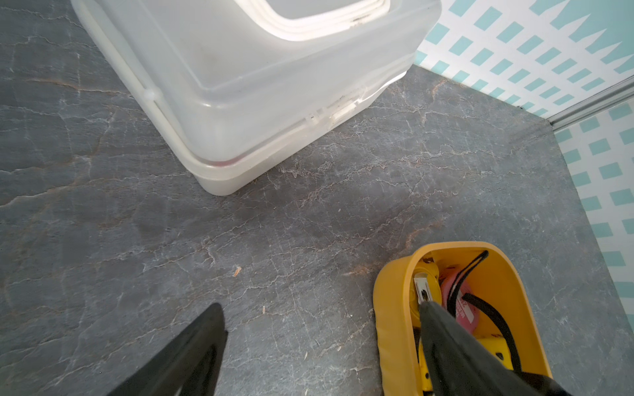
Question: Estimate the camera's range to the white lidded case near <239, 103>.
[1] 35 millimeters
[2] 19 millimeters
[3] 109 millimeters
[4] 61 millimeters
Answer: 3

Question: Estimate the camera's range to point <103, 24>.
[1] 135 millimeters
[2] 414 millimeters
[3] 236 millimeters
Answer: 1

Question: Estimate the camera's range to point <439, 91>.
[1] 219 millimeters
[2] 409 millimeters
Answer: 2

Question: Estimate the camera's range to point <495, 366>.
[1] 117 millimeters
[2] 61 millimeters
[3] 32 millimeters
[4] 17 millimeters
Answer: 2

